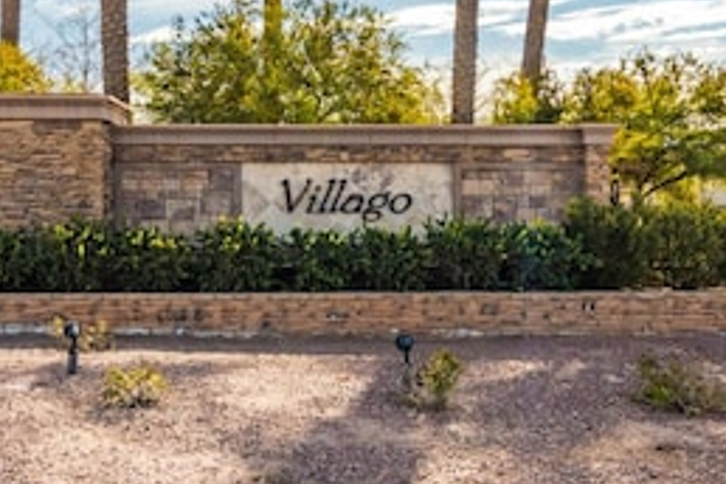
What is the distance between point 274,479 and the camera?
5.36 metres

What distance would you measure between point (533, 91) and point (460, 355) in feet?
37.5

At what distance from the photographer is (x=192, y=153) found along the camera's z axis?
11497 millimetres

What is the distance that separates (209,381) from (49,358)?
1.67 m

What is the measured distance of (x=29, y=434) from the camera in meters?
6.00

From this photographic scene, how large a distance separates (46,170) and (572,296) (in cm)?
620

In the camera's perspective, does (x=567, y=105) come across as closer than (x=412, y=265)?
No

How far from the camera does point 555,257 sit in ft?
36.1

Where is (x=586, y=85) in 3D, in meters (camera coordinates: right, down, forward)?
(4.35, -3.08, 18.84)

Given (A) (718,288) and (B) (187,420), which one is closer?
(B) (187,420)

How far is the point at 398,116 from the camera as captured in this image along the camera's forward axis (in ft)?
59.3

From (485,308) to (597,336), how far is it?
47.2 inches

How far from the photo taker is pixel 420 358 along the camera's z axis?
8.73 metres

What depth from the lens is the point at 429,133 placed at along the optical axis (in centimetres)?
1184

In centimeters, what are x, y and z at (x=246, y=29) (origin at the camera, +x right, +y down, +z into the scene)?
(-220, -398, 1736)

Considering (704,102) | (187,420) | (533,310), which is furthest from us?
(704,102)

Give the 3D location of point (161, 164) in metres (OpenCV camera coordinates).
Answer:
(-2.51, -0.96, 11.48)

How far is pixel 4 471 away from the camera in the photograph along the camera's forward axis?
5.27m

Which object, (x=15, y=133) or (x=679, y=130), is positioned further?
(x=679, y=130)

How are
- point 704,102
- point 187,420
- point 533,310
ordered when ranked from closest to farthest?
point 187,420, point 533,310, point 704,102

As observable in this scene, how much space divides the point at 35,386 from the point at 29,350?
5.13ft

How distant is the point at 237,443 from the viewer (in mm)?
6037

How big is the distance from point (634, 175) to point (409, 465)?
42.9 feet
